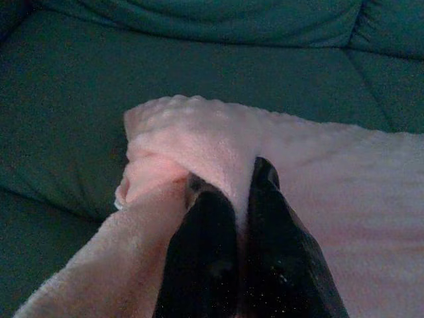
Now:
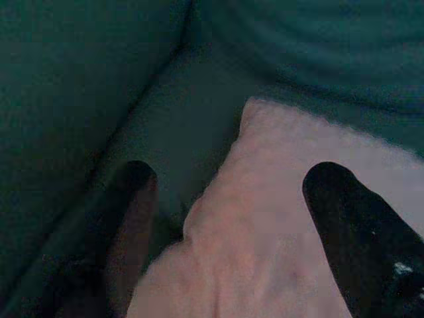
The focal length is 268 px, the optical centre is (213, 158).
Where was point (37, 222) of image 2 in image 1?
out of view
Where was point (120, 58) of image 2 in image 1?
out of view
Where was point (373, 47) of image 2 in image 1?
out of view
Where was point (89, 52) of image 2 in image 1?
out of view
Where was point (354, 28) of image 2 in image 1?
out of view
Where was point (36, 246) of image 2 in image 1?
out of view
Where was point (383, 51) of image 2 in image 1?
out of view
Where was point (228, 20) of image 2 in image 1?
out of view
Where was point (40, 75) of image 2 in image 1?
out of view
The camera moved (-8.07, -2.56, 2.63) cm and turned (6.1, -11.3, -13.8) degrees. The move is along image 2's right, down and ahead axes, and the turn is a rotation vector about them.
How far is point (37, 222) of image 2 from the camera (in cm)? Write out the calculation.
Match in image 1: out of view, so can't triangulate
Depth ≈ 20.3 cm
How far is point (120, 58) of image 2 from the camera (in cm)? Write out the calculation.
Match in image 1: out of view, so can't triangulate
Depth ≈ 25.5 cm
